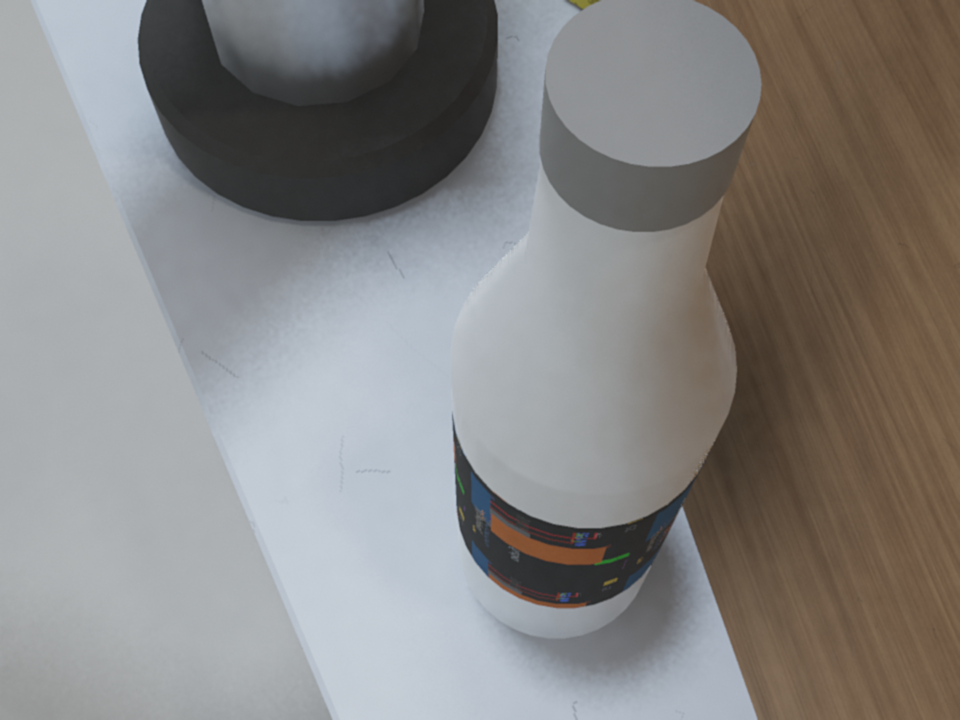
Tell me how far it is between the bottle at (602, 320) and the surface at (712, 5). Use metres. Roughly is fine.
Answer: 0.09
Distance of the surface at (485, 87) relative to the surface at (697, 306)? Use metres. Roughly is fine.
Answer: 0.22
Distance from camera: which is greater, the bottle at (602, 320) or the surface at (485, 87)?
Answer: surface at (485, 87)
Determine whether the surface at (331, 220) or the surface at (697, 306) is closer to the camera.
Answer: surface at (697, 306)
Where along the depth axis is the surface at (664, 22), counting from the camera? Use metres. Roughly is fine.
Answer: 0.17
